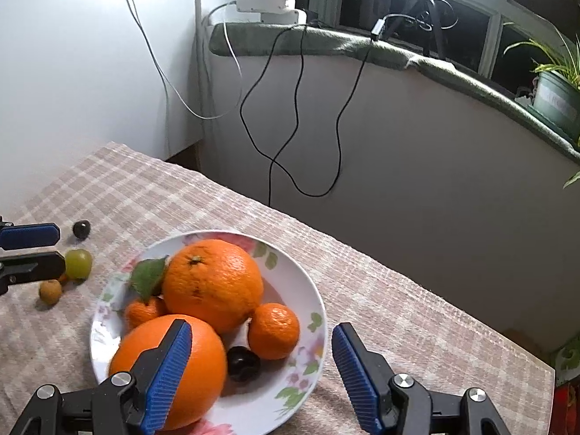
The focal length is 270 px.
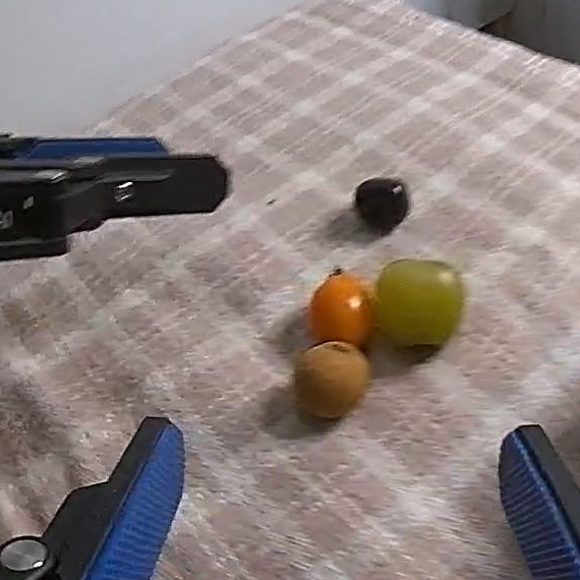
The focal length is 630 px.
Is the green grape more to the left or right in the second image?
right
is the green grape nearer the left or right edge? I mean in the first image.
left
